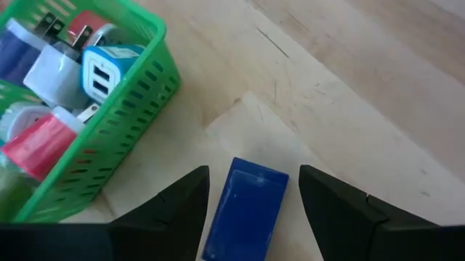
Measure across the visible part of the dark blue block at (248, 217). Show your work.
True size: about 3.4 cm
Edges: (216, 207), (274, 226)
Size in the image = sqrt((274 - 216)^2 + (226 - 207)^2) = 61 px
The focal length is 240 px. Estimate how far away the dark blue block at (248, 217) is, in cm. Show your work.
Depth = focal length * true size / size in the image = 240 * 3.4 / 61 = 13.4 cm
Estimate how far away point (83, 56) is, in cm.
13.5
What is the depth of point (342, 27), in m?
0.159
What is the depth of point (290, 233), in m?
0.139
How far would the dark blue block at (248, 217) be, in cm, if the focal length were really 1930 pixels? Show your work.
Depth = focal length * true size / size in the image = 1930 * 3.4 / 61 = 107.6 cm
